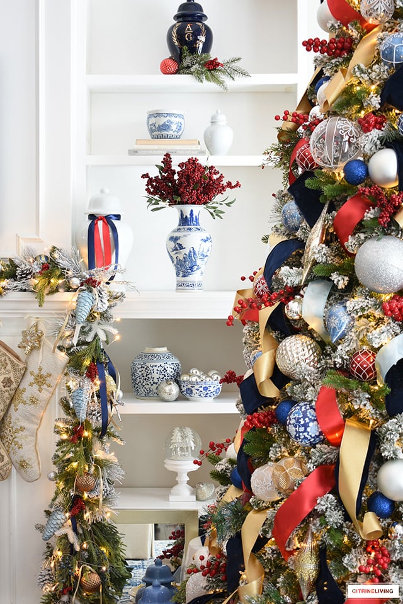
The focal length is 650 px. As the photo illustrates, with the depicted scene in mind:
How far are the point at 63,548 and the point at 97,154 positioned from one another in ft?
5.06

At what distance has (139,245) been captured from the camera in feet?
8.95

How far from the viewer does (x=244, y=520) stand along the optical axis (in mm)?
1275

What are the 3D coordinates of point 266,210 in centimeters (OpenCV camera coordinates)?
(27, -39, 273)

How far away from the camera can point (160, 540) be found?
2.62 metres

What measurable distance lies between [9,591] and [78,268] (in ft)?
3.87

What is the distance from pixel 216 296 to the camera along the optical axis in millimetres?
2312

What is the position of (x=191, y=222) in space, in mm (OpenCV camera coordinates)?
(-38, -291, 2383)

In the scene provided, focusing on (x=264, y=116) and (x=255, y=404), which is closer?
(x=255, y=404)

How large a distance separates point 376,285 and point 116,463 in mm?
1562

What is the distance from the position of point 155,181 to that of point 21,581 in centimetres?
150

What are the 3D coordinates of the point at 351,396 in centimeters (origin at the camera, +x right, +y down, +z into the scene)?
(26, 16, 111)

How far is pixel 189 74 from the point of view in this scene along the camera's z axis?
98.7 inches

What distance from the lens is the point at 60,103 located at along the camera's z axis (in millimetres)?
2381

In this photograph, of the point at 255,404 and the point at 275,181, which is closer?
the point at 255,404

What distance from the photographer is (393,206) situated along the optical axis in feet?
3.44

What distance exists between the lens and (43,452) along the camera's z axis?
230cm

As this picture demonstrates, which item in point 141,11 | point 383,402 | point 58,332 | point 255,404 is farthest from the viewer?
point 141,11

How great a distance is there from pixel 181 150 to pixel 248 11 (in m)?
0.71

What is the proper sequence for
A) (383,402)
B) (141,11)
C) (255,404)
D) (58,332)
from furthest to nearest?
(141,11)
(58,332)
(255,404)
(383,402)

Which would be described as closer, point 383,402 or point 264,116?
point 383,402

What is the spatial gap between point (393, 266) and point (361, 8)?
1.60ft

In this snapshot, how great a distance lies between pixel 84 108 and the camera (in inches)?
101
